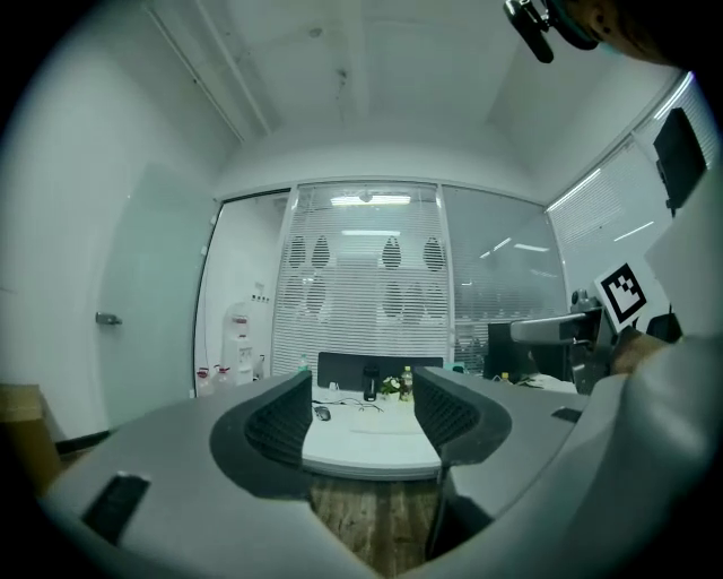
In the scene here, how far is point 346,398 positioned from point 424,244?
1.156 metres

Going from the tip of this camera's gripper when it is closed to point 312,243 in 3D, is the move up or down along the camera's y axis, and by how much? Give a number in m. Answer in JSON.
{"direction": "up", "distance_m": 0.406}

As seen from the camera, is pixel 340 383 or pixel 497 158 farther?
pixel 497 158

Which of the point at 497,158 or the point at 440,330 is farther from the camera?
the point at 497,158

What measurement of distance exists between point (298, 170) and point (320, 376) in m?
1.737

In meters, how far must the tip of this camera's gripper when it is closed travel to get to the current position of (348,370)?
1.000

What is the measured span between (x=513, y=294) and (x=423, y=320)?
2.491 ft

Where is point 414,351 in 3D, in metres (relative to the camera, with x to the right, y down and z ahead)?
(0.346, 0.407, 1.056)

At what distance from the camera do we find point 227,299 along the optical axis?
1843mm

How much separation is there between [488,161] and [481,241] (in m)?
1.024

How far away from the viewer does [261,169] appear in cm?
140.5

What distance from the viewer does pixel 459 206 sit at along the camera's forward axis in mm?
1206

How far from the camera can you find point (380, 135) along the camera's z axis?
1.390m

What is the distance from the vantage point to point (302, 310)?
45.80 inches

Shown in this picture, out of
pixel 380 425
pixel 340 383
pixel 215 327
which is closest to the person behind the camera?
pixel 380 425

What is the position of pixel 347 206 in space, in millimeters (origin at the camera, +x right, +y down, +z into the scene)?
(-113, -670, 1297)

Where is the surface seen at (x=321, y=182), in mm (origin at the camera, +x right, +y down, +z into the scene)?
(-343, -916, 1308)

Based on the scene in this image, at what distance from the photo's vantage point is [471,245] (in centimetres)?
113.9

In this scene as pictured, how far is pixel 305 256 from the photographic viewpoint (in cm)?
125.5

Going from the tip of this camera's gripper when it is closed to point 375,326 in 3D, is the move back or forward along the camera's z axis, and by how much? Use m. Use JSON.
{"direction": "forward", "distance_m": 1.007}

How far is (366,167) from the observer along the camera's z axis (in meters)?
1.307

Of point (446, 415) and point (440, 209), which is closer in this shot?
point (446, 415)

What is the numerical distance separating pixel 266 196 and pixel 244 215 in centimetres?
69.9

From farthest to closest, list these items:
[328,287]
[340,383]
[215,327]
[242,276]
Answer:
[242,276] → [215,327] → [328,287] → [340,383]

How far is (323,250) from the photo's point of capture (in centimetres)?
125.4

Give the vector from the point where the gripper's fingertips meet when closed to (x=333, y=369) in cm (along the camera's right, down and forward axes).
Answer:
(-18.0, 45.0, 89.5)

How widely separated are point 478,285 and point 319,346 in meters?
1.196
